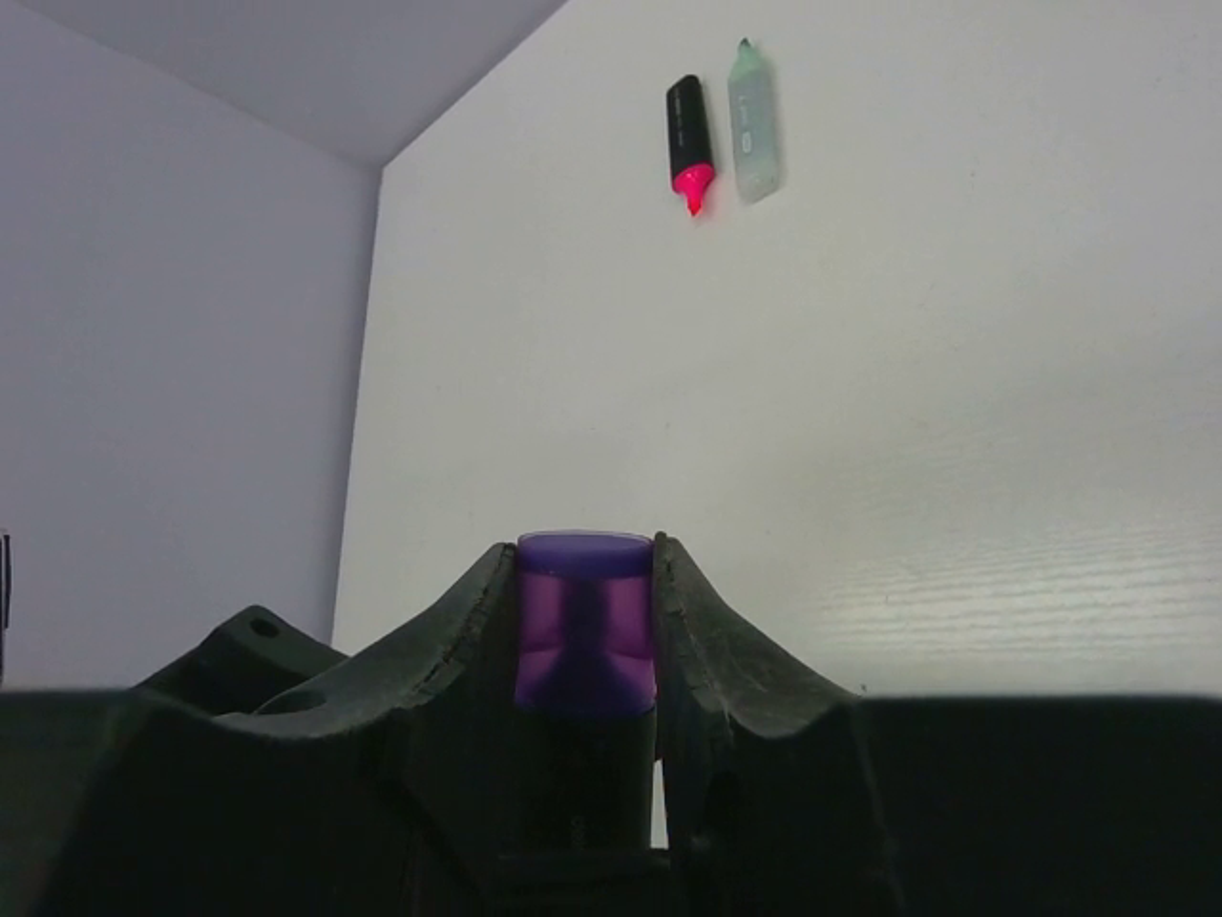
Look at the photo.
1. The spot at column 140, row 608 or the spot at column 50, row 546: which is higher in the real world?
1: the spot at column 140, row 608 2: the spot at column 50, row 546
2
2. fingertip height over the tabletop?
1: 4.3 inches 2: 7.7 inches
2
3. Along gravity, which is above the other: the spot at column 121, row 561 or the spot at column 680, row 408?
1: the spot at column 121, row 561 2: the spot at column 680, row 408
1
